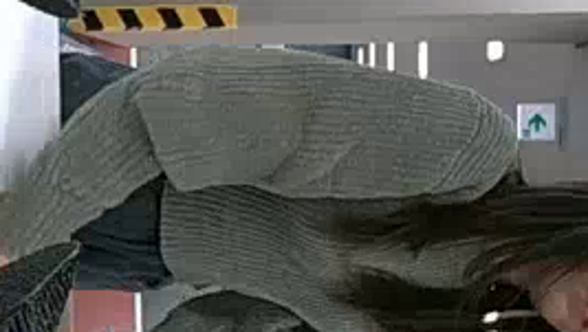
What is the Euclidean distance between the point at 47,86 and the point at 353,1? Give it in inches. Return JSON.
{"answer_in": 67.4}
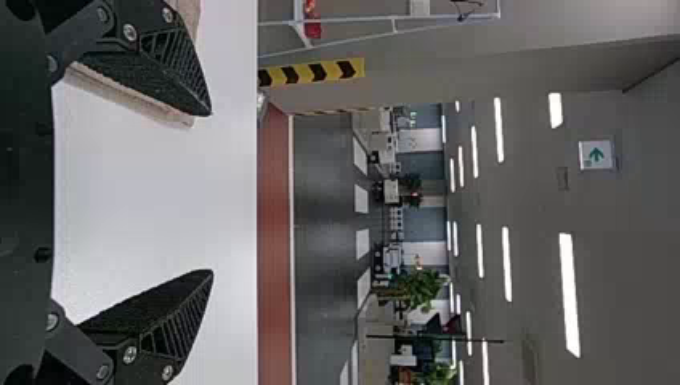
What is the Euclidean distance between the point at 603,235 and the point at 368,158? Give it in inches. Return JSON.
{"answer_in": 253.6}
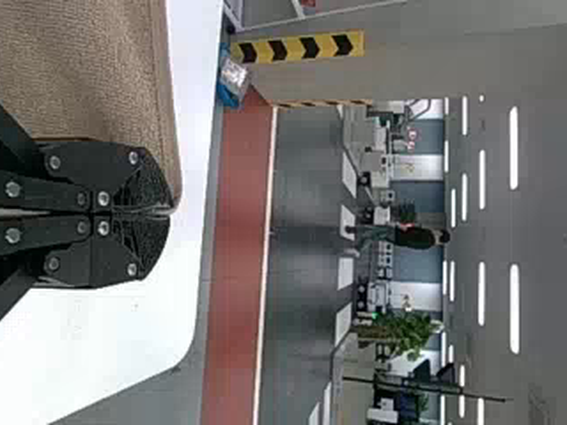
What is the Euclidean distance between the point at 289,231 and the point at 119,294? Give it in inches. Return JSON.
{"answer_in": 136.1}
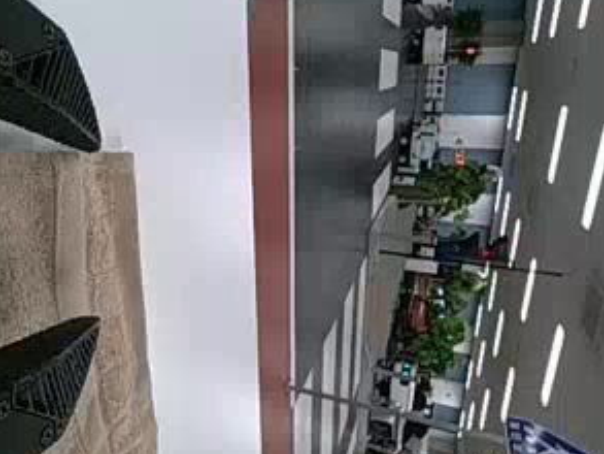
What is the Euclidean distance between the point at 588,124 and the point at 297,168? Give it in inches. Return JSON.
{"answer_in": 196.8}
